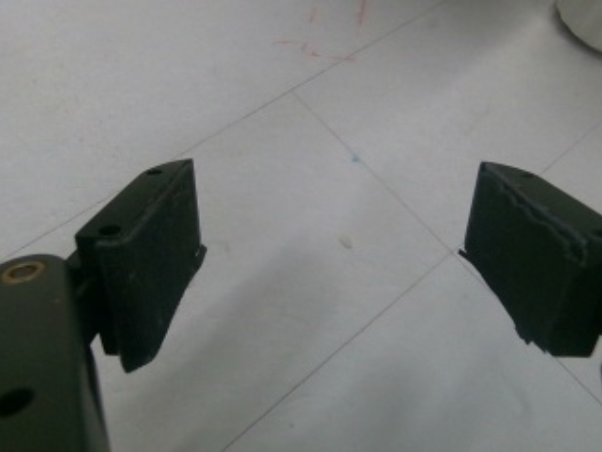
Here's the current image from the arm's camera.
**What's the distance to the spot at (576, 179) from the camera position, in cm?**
15.8 centimetres from the camera.

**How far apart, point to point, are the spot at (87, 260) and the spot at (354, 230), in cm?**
Looks like 9.4 centimetres.

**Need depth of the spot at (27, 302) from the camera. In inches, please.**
It's roughly 2.5 inches from the lens.

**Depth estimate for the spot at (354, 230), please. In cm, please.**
The depth is 14.7 centimetres.

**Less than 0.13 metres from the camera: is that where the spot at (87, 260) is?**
yes

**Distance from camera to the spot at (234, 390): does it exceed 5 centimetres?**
yes

